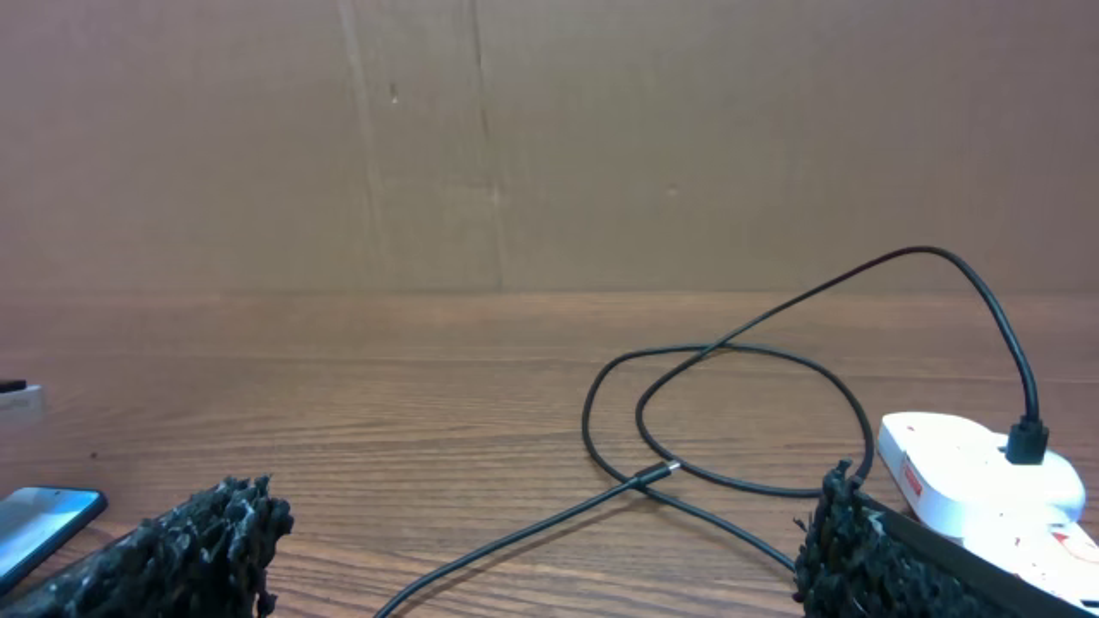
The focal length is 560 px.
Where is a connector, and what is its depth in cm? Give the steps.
Pixel: (1027, 438)
Opposite edges: (1022, 464), (1033, 420)
Apparent size = sqrt((1033 - 1022)^2 + (464 - 420)^2) = 45 px
Physical size: about 2.3 cm
Depth = focal length * physical size / apparent size = 560 * 2.3 / 45 = 28.6 cm
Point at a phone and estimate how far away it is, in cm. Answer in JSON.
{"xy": [47, 514], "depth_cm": 36.3}
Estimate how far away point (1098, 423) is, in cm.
37.7
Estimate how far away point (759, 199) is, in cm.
57.7
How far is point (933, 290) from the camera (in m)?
0.579
